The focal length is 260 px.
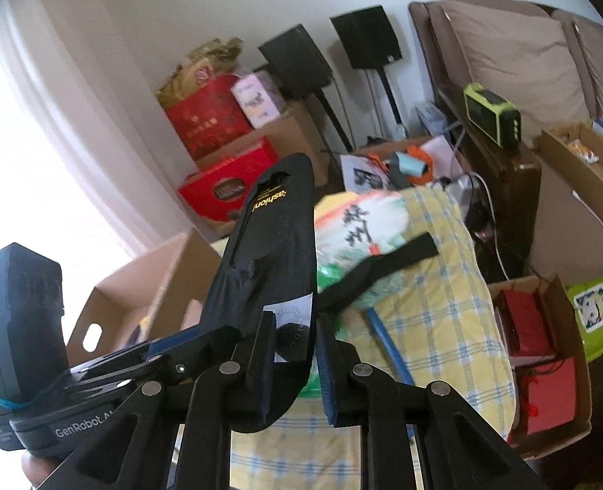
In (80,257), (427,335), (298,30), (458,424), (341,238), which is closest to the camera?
(458,424)

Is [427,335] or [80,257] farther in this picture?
[80,257]

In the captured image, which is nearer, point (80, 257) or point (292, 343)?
point (292, 343)

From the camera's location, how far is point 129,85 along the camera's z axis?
53.1cm

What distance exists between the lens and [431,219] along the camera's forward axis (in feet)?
1.014

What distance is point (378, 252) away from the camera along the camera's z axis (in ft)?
0.856

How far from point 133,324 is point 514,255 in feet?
2.737

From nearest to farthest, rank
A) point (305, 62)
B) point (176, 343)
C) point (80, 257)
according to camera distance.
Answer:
point (176, 343)
point (80, 257)
point (305, 62)

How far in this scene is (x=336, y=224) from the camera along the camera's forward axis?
33.1cm

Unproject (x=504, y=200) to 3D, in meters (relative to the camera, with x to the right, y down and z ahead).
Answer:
(0.383, -0.087, 0.369)

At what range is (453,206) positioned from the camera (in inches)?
12.72

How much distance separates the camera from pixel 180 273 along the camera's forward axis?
0.948 ft

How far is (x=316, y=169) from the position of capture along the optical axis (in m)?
0.789

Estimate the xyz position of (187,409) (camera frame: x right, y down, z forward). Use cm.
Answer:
(-3.3, 4.8, 5.9)

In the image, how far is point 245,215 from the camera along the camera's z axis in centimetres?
20.8

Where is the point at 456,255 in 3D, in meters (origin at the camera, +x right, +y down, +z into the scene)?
(0.177, 0.011, 0.256)

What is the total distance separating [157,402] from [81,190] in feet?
1.909

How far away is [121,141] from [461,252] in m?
0.749

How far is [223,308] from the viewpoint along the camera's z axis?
153 millimetres

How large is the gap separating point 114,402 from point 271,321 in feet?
0.252

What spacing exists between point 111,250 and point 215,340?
552 millimetres

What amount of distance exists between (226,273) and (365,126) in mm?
1044

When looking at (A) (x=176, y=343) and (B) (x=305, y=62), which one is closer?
(A) (x=176, y=343)
